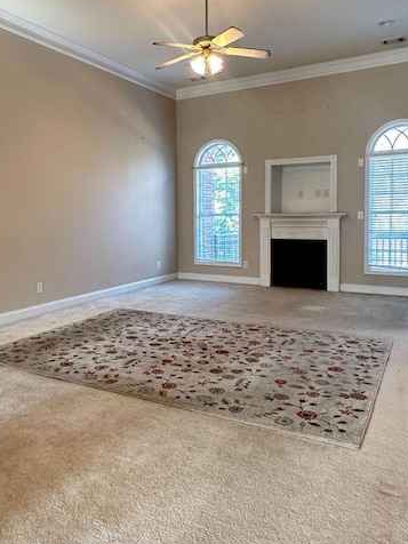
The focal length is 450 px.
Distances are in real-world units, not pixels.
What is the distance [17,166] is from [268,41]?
12.2 ft

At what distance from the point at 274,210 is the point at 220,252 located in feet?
4.09

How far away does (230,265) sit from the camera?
8277 millimetres

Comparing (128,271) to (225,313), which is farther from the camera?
(128,271)

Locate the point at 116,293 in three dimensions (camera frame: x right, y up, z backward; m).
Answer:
(-1.39, -0.31, -6.93)

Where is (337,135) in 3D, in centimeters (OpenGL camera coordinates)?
(207, 217, -722)

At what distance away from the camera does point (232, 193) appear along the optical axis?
8.15 metres

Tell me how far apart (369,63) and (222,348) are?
5.16 metres

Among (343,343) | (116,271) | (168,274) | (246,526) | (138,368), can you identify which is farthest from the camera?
(168,274)

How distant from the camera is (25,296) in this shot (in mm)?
5369

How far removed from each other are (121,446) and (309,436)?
106 cm

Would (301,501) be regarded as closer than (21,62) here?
Yes

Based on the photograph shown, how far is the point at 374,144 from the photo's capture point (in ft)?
23.1

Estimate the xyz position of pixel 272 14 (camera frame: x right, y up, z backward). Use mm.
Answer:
(781, 2991, -5125)

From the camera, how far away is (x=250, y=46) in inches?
238

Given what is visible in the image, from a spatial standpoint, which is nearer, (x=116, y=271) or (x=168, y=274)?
(x=116, y=271)

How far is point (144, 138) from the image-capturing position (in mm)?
7437

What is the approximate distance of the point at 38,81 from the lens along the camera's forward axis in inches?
209

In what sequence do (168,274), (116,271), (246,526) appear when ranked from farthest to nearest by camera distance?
(168,274) > (116,271) > (246,526)

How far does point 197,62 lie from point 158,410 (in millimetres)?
3272

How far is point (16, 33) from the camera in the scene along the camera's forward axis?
16.3ft

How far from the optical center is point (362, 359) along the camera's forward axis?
4.08 metres

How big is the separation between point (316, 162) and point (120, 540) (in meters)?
6.70
